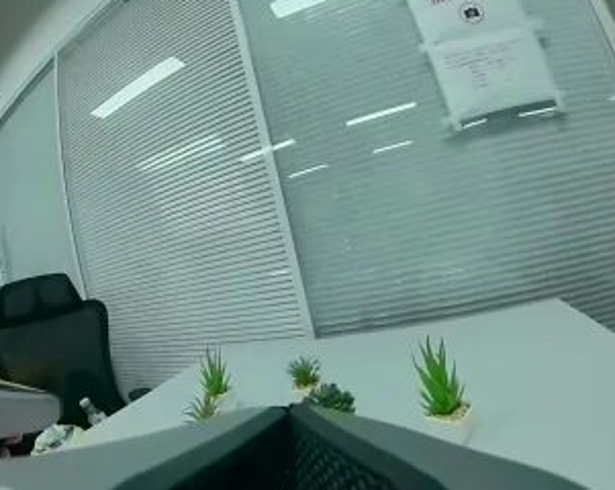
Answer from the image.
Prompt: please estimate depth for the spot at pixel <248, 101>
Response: 37.1 inches

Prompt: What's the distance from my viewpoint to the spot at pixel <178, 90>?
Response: 40.3 inches

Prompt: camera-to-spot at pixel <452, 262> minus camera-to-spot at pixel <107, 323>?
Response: -13.2 inches

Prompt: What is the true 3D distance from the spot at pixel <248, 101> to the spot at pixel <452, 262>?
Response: 31.1 inches

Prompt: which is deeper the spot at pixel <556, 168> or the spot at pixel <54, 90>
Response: The spot at pixel <54, 90>

